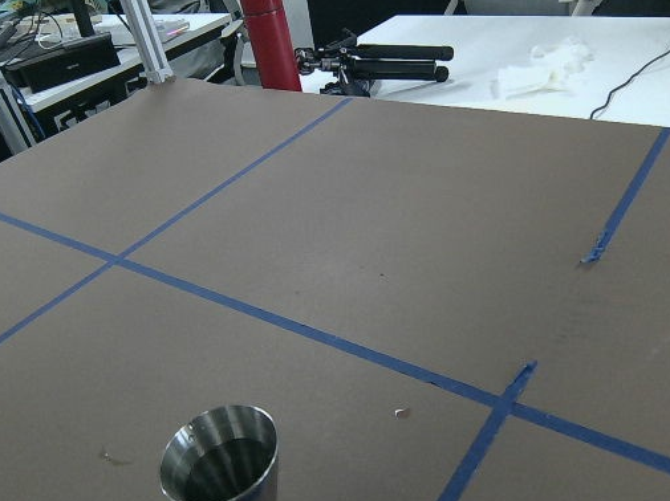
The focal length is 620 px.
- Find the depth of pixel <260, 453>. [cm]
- Around 25.3 centimetres.
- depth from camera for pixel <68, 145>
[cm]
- Close to 89.3 centimetres.
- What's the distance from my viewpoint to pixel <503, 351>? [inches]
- About 16.2 inches.
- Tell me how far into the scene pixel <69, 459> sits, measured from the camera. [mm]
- 408 millimetres, roughly.
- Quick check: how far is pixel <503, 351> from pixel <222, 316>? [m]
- Just about 0.224 metres.
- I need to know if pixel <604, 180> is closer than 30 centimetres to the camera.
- no
